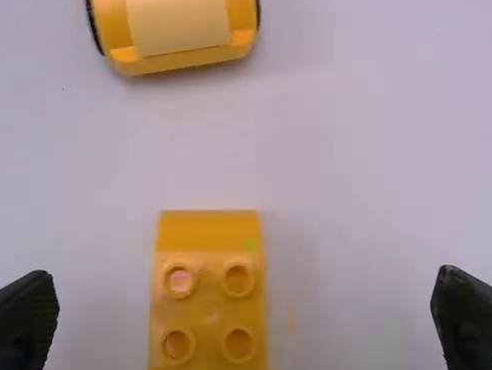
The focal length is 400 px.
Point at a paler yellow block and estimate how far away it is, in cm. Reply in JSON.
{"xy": [206, 310], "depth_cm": 10.2}
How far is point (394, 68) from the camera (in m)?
0.163
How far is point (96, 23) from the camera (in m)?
0.130
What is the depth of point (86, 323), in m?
0.122
